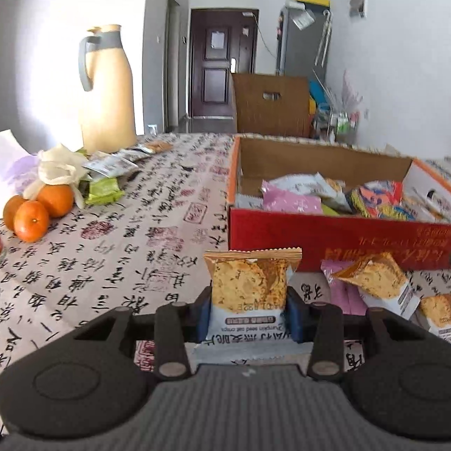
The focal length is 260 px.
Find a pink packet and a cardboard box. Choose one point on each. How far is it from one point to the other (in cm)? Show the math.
Pink packet: pixel (278, 200), depth ≈ 27.5 cm
Cardboard box: pixel (270, 105), depth ≈ 112.7 cm
Difference in the image plane ≈ 55.2 cm
Depth difference = 112.7 − 27.5 = 85.2 cm
Distance = √(difference in the image plane² + depth difference²) = √(55.2² + 85.2²) = 101.5 cm
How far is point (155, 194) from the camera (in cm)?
37.2
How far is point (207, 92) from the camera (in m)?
4.221
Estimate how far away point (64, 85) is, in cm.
204.7
